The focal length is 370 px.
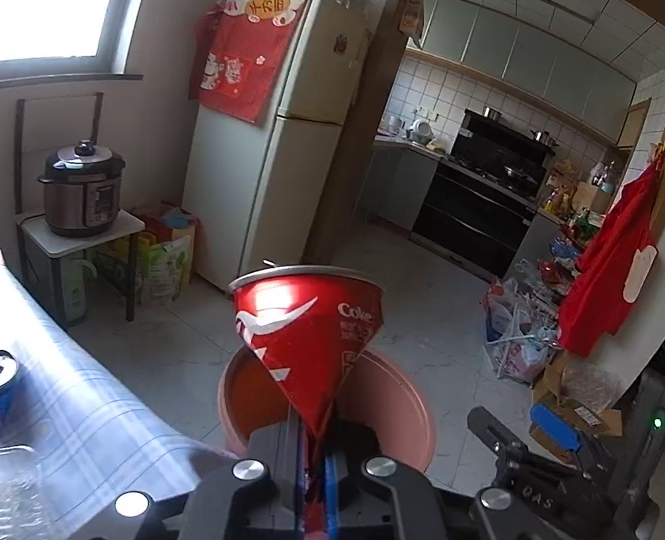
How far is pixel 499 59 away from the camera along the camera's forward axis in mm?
2636

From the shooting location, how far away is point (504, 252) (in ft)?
9.67

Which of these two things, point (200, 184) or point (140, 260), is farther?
point (200, 184)

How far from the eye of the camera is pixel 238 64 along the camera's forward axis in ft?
4.20

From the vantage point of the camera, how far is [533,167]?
9.655 feet

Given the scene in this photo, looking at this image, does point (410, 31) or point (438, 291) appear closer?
point (410, 31)

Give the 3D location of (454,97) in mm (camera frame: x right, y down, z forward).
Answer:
(1188, -1684, 3174)

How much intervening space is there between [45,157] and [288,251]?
1.19 metres

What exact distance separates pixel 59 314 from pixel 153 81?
100.0 cm

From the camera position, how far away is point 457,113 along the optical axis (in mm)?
3212

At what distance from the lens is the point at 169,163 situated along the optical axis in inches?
62.61

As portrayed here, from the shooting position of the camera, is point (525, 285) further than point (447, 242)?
No

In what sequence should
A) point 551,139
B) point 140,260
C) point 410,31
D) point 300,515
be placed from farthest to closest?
point 551,139
point 410,31
point 140,260
point 300,515

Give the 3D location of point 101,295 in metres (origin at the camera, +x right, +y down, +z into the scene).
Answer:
(-0.996, 0.090, 1.379)

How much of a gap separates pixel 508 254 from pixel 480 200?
51.2 centimetres

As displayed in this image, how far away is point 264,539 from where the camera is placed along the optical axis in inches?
2.38

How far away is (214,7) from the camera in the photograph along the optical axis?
1.23 m

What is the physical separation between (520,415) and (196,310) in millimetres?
1624

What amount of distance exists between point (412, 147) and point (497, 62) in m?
1.16

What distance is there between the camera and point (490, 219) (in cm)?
293.6

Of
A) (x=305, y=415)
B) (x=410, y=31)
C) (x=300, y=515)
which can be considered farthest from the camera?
(x=410, y=31)

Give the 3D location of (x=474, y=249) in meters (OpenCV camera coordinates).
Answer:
(1.230, -0.193, 3.065)

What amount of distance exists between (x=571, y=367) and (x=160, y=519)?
196.1cm
